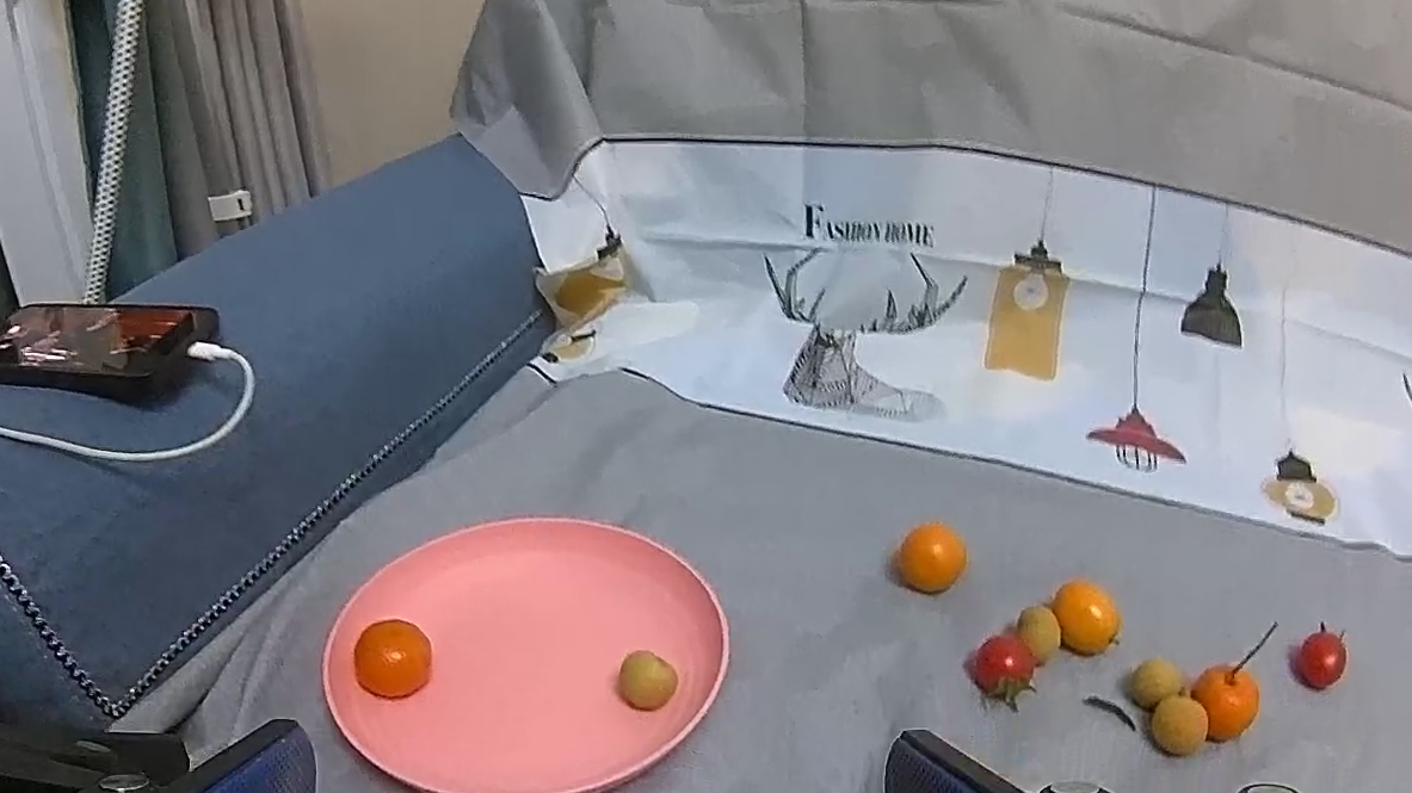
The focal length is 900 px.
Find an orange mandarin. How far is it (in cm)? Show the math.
Position in the image: (393, 656)
Edges: (392, 619), (392, 700)
Size in the image = 700 - 619 = 81 px
Real size ≈ 4.0 cm
Distance = focal length × real size / size in the image = 900 × 4.0 / 81 = 44.4 cm
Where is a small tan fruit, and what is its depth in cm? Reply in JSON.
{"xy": [647, 680], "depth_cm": 41.9}
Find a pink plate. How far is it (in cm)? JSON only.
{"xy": [492, 775], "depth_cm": 39.5}
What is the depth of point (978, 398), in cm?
64.6
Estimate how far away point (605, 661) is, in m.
0.453
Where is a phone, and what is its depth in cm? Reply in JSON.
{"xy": [92, 346], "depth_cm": 42.0}
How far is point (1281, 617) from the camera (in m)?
0.428
